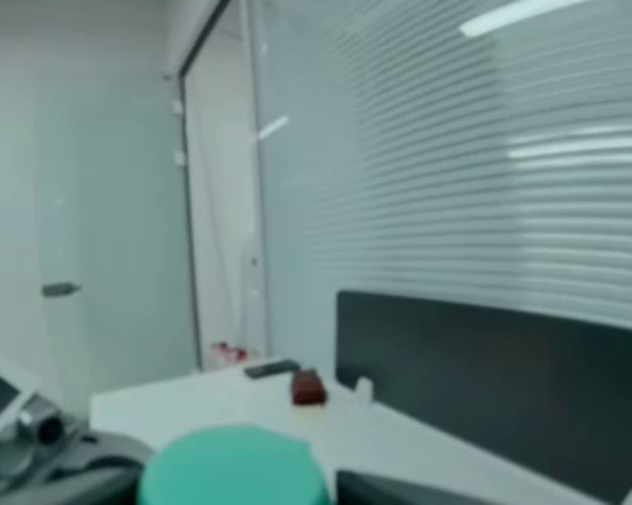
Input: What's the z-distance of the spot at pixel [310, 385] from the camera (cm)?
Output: 67.7 centimeters
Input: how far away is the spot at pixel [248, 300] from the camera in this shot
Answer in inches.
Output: 92.2 inches
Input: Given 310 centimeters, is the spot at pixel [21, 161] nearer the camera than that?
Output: Yep
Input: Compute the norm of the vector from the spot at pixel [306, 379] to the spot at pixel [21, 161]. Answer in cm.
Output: 196.5 centimeters
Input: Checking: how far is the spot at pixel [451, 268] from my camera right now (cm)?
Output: 56.8 centimeters
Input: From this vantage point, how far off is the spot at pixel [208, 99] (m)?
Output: 2.384 meters
